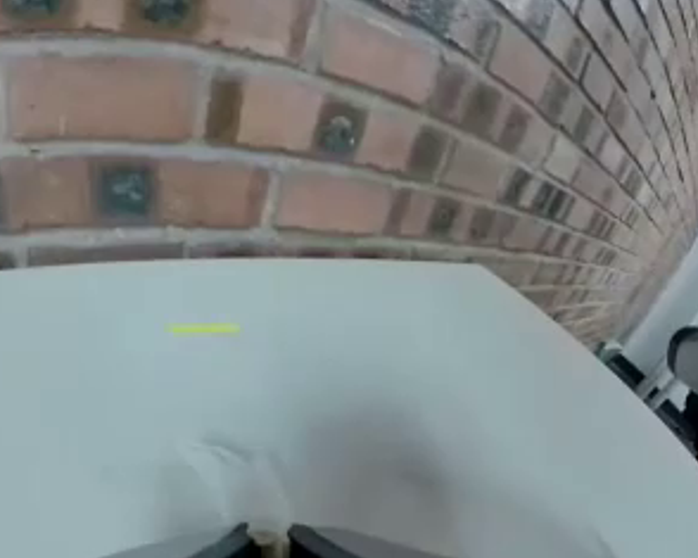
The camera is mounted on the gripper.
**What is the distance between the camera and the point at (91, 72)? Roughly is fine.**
Somewhere near 0.16 meters.

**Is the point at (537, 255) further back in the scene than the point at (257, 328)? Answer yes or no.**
Yes

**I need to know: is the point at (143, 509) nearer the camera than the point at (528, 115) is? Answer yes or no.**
Yes

